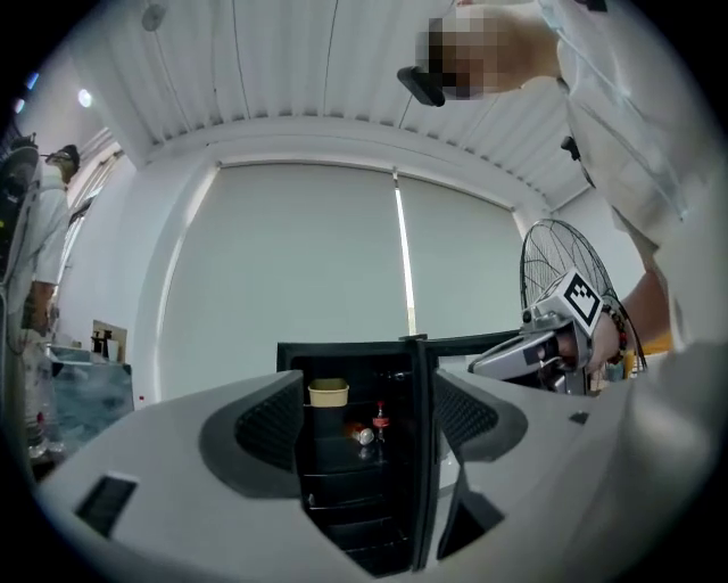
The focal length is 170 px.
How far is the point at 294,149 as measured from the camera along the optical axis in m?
1.31

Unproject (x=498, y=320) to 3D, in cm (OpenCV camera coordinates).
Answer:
(121.5, 28.4, 133.4)

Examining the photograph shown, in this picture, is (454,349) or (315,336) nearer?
(454,349)

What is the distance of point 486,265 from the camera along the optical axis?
1.48 m

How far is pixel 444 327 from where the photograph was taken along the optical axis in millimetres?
1212

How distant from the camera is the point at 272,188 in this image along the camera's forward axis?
1.29 metres

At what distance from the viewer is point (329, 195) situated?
1361 millimetres

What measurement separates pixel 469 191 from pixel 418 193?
0.77 meters

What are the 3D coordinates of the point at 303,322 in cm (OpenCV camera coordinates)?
(-40.0, 21.2, 104.6)

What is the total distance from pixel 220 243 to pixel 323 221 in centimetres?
84.0

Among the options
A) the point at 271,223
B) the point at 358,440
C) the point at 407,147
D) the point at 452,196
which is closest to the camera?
the point at 358,440

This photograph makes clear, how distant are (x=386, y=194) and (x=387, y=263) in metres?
0.73

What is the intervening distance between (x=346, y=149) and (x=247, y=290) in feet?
5.04

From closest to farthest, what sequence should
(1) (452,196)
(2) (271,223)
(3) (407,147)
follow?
(2) (271,223) < (3) (407,147) < (1) (452,196)

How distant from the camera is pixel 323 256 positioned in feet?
3.92

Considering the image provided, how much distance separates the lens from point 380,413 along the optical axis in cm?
54.6

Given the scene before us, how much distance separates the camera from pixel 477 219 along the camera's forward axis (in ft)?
5.44

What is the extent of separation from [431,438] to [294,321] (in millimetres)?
952

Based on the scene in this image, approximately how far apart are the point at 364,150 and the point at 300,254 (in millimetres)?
1220

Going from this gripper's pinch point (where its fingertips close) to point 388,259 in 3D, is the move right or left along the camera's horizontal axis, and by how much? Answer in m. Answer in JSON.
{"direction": "right", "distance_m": 0.162}

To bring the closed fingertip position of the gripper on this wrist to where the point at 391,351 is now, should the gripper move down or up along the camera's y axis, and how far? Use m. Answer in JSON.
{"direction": "down", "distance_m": 0.114}

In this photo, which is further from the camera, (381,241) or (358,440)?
(381,241)

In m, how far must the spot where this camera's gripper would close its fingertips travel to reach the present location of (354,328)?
1.01

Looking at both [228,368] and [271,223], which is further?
[271,223]

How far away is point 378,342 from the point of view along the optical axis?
17.78 inches

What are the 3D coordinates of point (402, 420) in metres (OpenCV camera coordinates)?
(0.112, 0.408, 0.452)

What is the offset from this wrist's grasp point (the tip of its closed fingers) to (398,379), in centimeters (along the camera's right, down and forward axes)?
(8.8, 21.1, 35.5)
